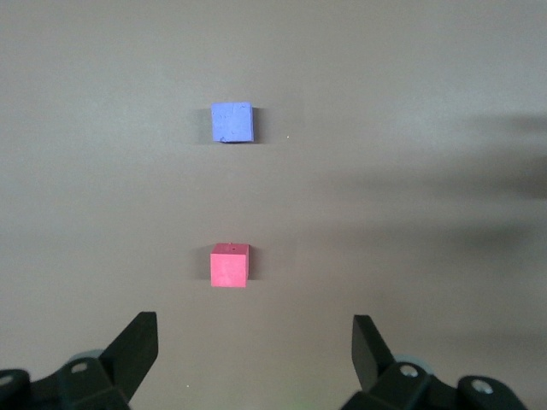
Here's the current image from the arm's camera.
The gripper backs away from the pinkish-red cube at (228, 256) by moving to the right.
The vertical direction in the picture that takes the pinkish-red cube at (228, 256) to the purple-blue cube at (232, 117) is up.
